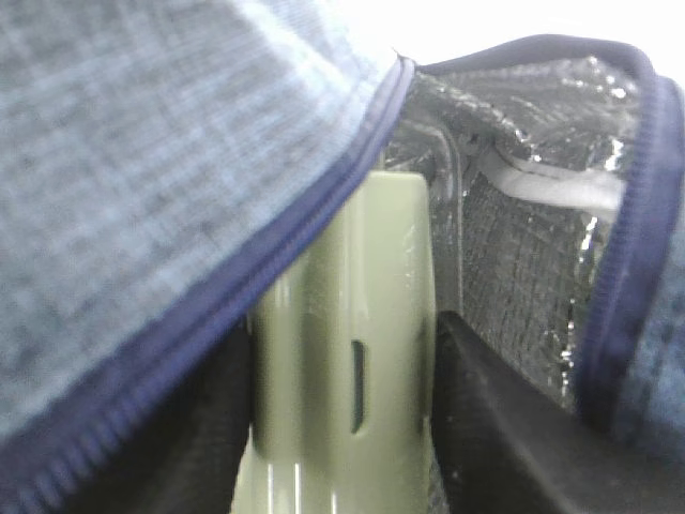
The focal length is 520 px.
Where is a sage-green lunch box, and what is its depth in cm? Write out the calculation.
Pixel: (343, 353)
Endpoints: (256, 340), (434, 345)
Span in the image = sqrt((434 - 256)^2 + (345 - 340)^2) = 178 px
True span ≈ 3.5 cm
Depth = focal length * true span / span in the image = 520 * 3.5 / 178 = 10.2 cm
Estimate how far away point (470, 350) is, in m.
0.096
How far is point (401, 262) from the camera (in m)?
0.100
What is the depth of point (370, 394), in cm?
9.6
